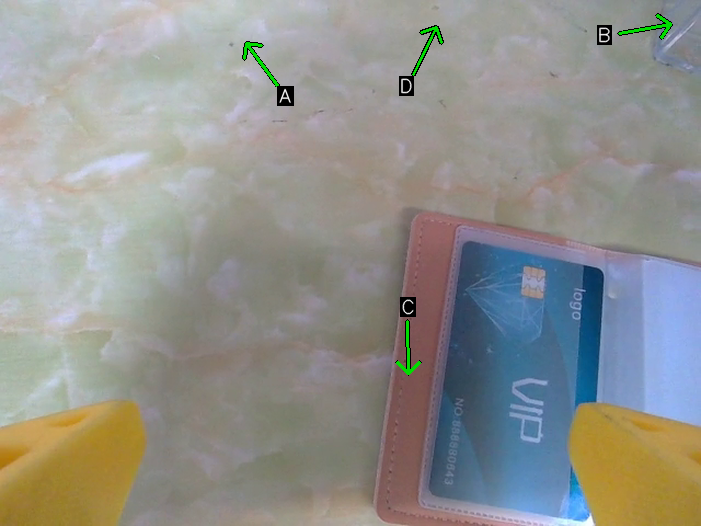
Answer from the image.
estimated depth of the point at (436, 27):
18.7 centimetres.
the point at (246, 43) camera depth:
17.7 centimetres.
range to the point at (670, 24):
19.8 centimetres.
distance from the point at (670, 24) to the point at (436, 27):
11.2 centimetres.
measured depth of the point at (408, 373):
15.1 centimetres.
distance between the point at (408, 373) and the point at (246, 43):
14.6 centimetres.
